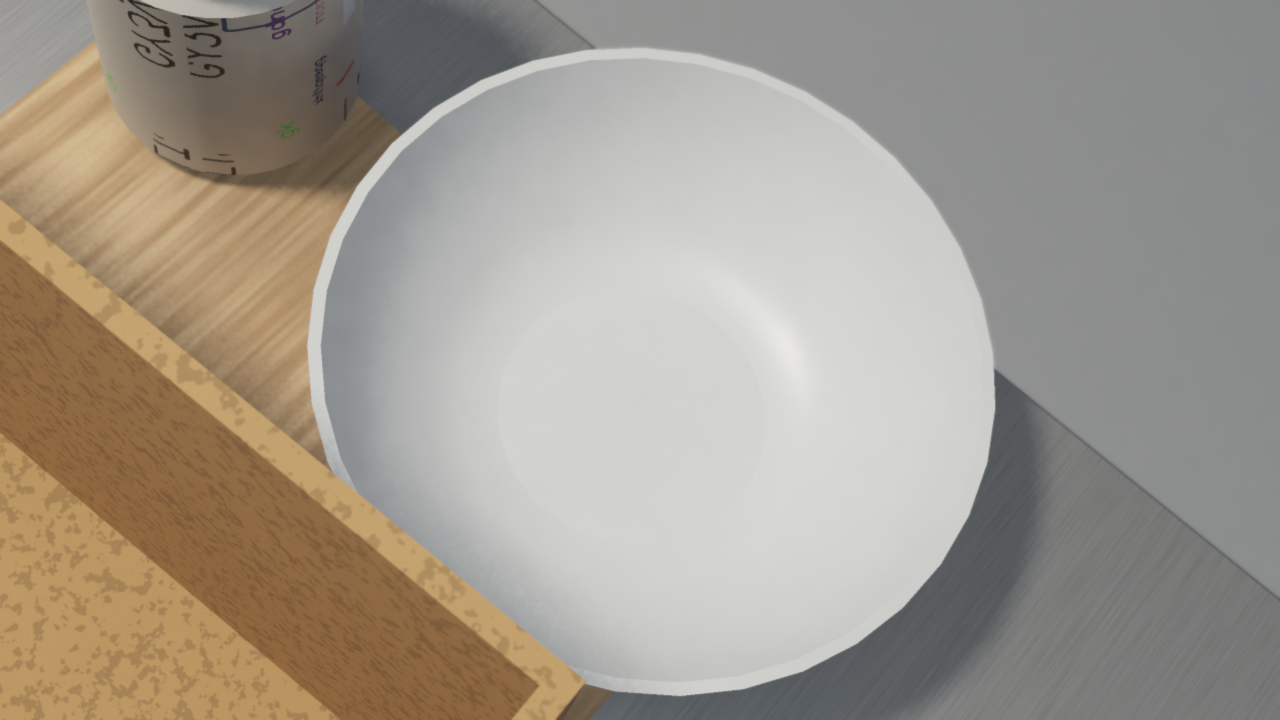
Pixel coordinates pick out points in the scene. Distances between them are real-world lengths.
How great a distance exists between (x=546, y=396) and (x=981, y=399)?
4.39 inches

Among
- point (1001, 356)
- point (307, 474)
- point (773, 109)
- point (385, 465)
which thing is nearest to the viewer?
point (307, 474)

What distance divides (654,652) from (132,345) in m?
0.177

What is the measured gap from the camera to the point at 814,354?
485 mm

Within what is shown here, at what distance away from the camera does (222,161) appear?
476mm

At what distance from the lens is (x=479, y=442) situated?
1.532ft

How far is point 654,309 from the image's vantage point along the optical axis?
19.26 inches

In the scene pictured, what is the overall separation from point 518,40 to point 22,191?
142 millimetres

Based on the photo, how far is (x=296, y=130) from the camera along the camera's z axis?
47.2 centimetres

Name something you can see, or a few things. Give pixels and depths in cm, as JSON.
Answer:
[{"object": "bowl", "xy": [656, 365], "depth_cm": 48.3}]

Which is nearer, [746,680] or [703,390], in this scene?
[746,680]

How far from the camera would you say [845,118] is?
0.468m

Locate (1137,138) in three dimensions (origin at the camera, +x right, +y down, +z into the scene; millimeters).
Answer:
(448, -200, 1648)

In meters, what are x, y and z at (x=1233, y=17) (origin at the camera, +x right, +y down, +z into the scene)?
(0.556, -0.321, 1.715)

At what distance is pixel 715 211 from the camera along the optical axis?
1.605ft

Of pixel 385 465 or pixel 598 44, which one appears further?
pixel 598 44

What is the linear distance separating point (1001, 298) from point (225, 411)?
4.368 feet

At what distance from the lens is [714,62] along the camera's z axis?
0.468m
